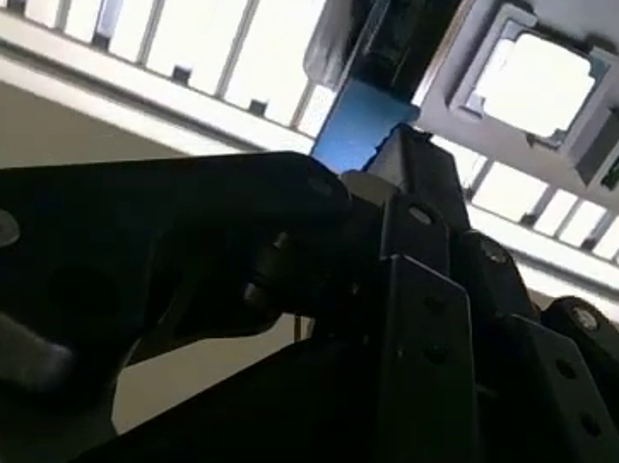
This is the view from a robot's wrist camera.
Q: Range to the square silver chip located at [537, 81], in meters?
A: 0.305 meters from the camera.
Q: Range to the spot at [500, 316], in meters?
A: 0.105 meters from the camera.
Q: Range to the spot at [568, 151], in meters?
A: 0.330 meters from the camera.
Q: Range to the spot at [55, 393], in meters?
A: 0.072 meters from the camera.
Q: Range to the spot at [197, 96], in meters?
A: 0.353 meters from the camera.
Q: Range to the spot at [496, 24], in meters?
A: 0.296 meters from the camera.
